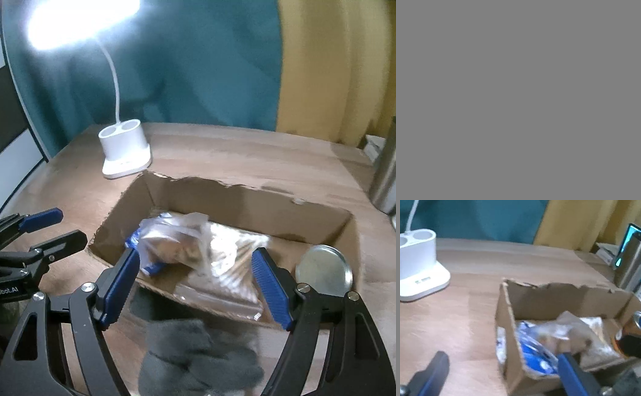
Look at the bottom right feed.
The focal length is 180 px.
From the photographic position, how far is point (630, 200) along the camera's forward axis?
1.562 ft

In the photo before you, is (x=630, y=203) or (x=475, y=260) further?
(x=630, y=203)

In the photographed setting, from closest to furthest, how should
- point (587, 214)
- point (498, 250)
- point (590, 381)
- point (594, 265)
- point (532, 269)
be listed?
1. point (590, 381)
2. point (532, 269)
3. point (498, 250)
4. point (587, 214)
5. point (594, 265)

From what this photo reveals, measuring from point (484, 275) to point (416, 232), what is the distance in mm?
151

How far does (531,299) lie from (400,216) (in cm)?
37.2

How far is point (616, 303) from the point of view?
0.962ft

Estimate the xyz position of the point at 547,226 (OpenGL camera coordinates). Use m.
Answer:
(0.079, 0.203, -0.476)

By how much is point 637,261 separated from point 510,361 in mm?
415

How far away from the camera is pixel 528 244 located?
0.505 meters

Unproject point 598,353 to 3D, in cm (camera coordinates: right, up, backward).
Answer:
(10.4, -7.0, -20.9)

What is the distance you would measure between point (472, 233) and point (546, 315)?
0.305m

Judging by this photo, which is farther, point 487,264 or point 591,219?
point 591,219

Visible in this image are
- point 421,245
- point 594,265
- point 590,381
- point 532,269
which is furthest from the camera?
point 594,265

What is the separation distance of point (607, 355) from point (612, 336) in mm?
86

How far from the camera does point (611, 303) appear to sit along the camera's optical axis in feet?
0.948

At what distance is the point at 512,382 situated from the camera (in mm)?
155

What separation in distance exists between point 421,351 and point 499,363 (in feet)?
0.311

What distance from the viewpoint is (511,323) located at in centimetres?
16.5

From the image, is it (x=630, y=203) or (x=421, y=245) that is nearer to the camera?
(x=421, y=245)

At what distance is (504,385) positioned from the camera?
17.9 centimetres

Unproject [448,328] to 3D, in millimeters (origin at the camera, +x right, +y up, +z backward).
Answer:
(-93, -39, -216)

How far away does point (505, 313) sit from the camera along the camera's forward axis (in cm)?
18.8

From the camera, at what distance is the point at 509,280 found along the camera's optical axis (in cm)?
20.9
